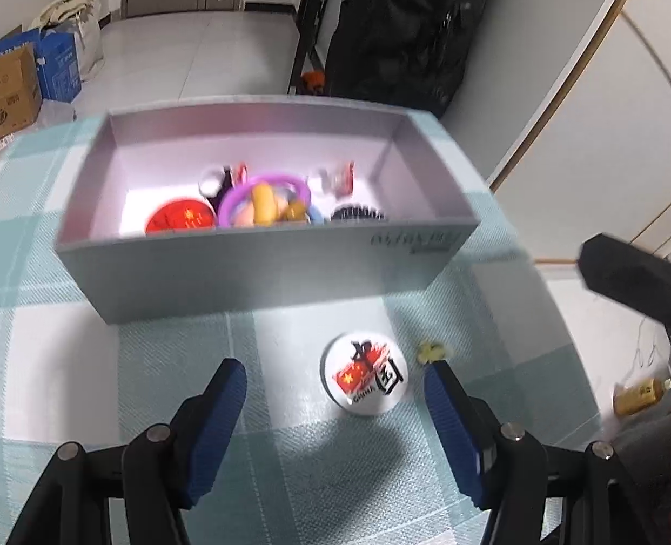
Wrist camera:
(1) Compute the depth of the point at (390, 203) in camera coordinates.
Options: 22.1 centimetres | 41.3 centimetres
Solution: 22.1 centimetres
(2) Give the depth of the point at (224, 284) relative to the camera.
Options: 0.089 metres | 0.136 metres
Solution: 0.136 metres
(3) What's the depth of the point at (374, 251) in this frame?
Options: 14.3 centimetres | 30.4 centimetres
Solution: 14.3 centimetres
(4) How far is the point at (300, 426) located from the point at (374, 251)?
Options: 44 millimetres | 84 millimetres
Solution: 84 millimetres
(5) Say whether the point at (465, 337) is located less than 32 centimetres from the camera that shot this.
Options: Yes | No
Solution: Yes
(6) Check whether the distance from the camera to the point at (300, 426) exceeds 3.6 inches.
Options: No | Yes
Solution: Yes
